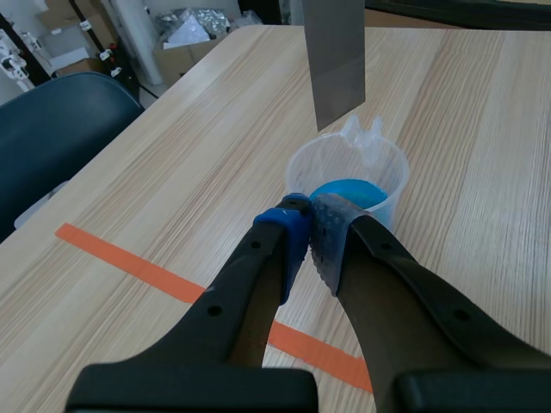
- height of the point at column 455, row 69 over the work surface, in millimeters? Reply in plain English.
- Measured up from the work surface, the point at column 455, row 69 is at 0 millimetres.
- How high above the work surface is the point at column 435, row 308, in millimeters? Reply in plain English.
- The point at column 435, row 308 is 204 millimetres above the work surface.
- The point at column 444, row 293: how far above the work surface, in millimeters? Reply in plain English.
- The point at column 444, row 293 is 202 millimetres above the work surface.
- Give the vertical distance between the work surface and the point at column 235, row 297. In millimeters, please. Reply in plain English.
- The point at column 235, row 297 is 209 millimetres above the work surface.
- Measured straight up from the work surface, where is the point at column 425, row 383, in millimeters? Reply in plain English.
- The point at column 425, row 383 is 222 millimetres above the work surface.
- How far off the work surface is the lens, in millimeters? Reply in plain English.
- The lens's height over the work surface is 274 millimetres.
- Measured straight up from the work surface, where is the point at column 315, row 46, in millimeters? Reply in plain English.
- Relative to the work surface, the height of the point at column 315, row 46 is 189 millimetres.
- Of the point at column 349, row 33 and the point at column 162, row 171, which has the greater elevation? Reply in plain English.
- The one that's higher is the point at column 349, row 33.
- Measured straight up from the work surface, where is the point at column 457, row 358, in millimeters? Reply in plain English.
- Measured up from the work surface, the point at column 457, row 358 is at 207 millimetres.
